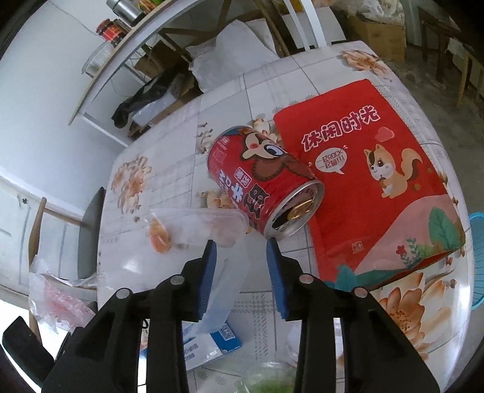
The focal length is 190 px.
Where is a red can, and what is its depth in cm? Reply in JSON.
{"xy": [273, 187], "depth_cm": 11.5}
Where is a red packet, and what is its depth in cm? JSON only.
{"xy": [385, 220], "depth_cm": 11.6}
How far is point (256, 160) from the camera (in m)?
0.127
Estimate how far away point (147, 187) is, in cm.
31.1
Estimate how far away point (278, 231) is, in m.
0.140
